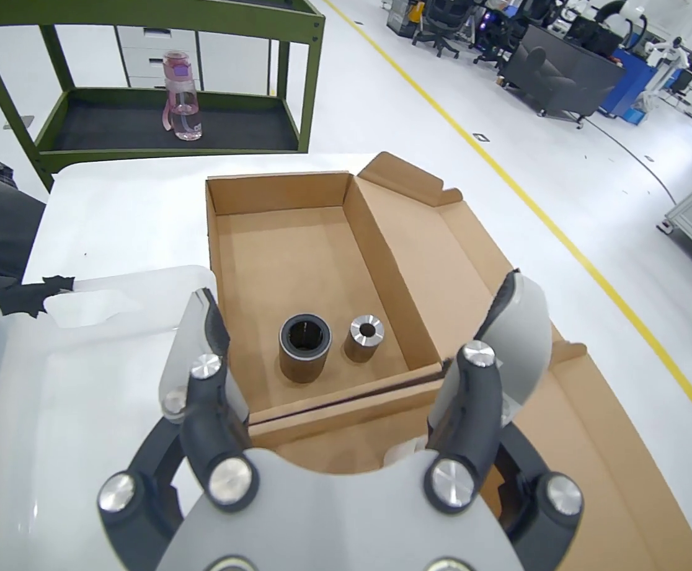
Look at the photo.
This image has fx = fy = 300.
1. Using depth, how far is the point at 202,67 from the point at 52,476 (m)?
1.97 meters
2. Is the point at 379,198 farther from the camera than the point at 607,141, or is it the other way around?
the point at 607,141
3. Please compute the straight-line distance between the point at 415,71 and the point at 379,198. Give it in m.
3.17 meters
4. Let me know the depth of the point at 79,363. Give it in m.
0.31 meters
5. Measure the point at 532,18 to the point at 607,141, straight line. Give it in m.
1.61 meters
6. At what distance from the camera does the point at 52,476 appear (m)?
0.25 meters
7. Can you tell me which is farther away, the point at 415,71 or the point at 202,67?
the point at 415,71
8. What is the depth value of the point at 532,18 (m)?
2.97 meters
